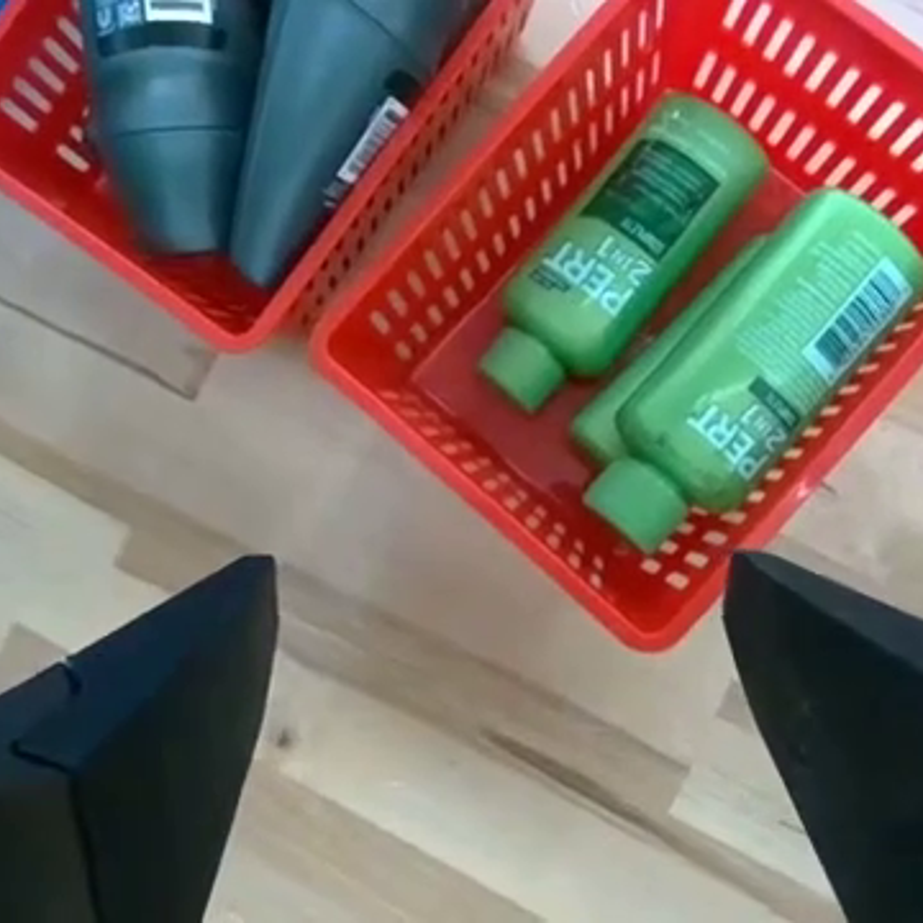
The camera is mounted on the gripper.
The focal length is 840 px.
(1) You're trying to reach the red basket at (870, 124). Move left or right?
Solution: From what I can see, right.
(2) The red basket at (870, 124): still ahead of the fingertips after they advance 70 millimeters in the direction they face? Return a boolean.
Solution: true
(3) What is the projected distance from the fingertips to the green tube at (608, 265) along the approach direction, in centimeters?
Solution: The green tube at (608, 265): 14 centimeters.
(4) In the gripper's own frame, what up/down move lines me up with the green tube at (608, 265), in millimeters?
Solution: Shift 24 millimeters up.
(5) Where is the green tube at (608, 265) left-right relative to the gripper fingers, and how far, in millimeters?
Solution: Looks like 36 millimeters to the right.
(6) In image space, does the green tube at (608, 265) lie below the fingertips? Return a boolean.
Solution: False.
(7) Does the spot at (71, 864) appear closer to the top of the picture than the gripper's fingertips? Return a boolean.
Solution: False.
